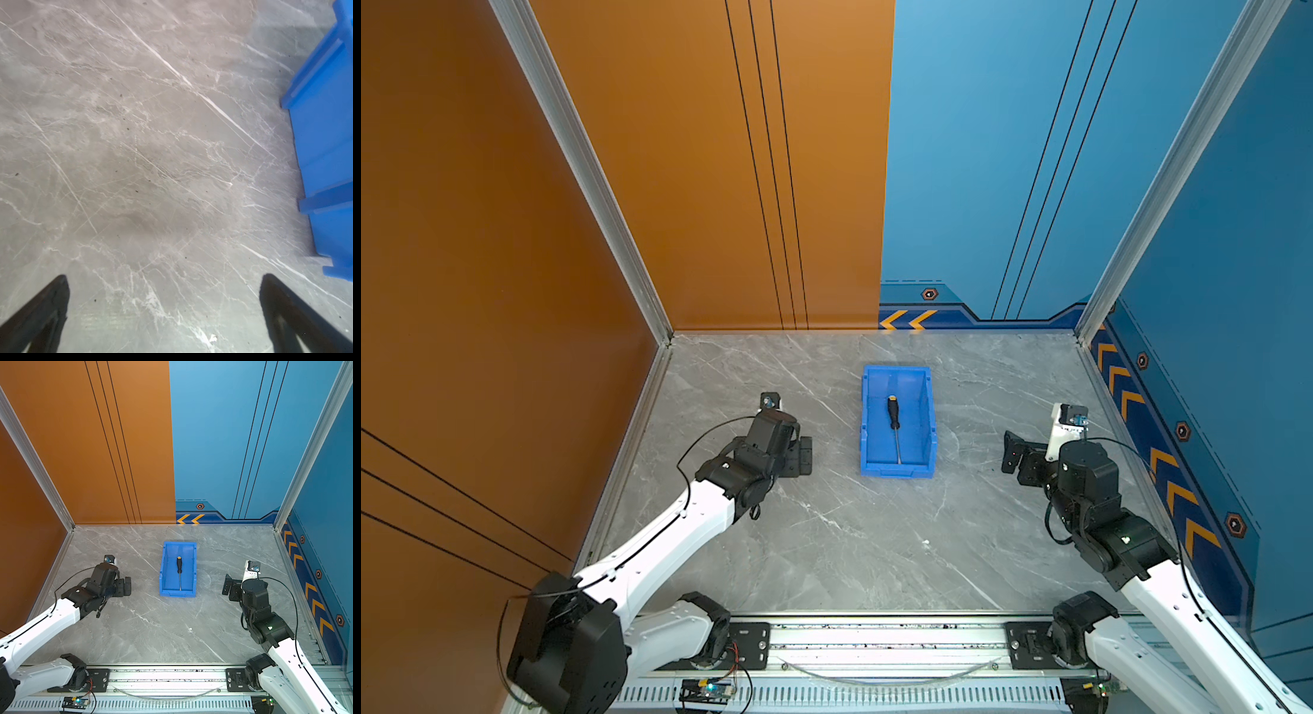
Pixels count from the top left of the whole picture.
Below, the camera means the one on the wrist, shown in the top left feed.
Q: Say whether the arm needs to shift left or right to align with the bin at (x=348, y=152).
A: right
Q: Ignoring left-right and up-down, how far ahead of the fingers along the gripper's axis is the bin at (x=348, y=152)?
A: about 10.3 centimeters
